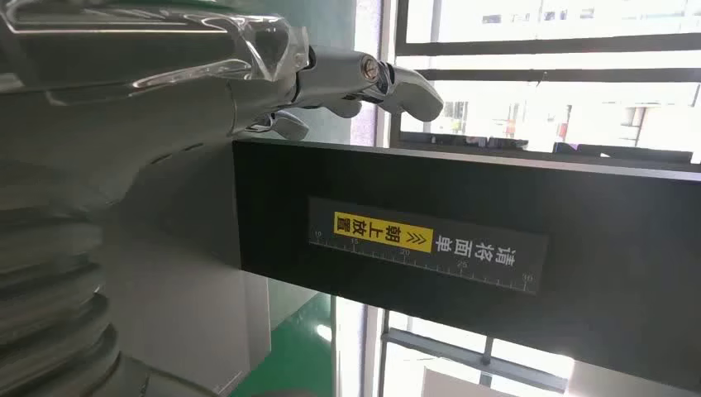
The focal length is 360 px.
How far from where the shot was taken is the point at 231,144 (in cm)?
36.5
